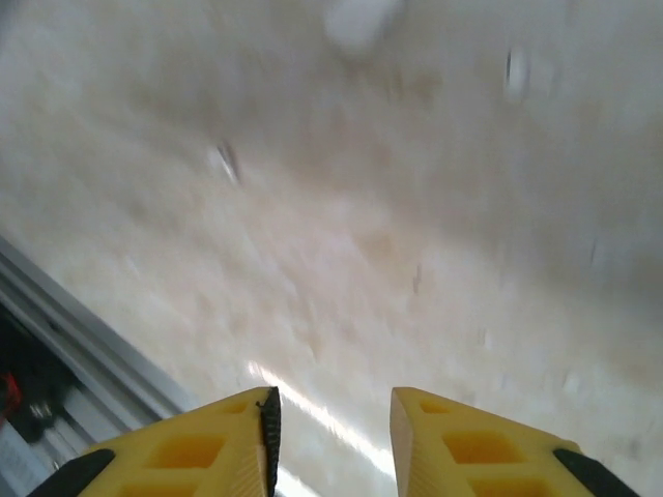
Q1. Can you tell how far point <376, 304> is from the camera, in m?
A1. 0.27 m

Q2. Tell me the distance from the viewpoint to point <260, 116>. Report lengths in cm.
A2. 33 cm

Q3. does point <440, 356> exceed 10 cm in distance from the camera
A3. yes

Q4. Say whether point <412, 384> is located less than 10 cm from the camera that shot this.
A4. no

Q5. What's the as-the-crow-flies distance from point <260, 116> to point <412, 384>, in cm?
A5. 23 cm

